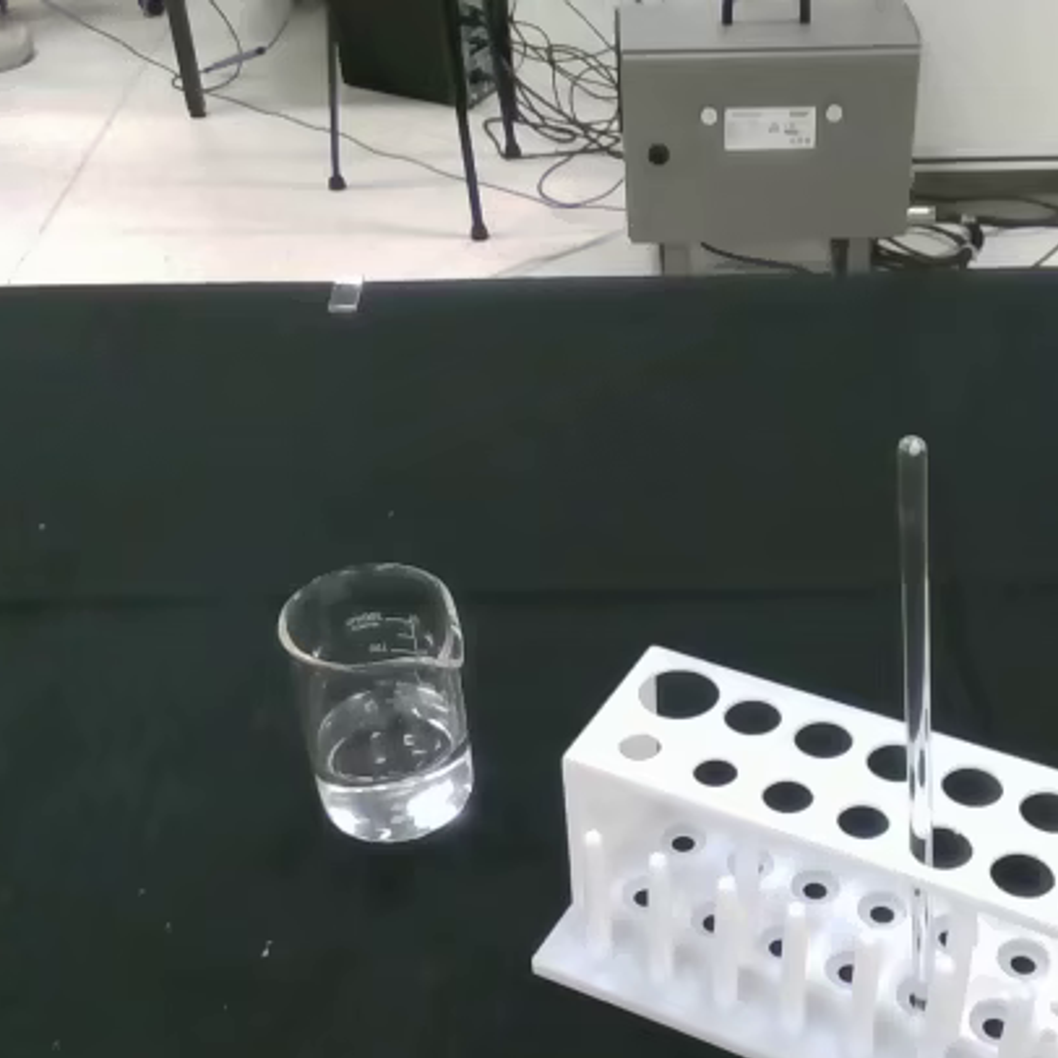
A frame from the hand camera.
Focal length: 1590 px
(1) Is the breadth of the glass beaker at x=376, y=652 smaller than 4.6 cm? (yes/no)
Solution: No
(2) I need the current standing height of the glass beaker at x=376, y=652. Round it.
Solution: Roughly 10 cm
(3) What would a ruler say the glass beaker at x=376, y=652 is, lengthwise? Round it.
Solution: Roughly 11 cm
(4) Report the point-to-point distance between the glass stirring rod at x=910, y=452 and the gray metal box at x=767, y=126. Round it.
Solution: Roughly 217 cm
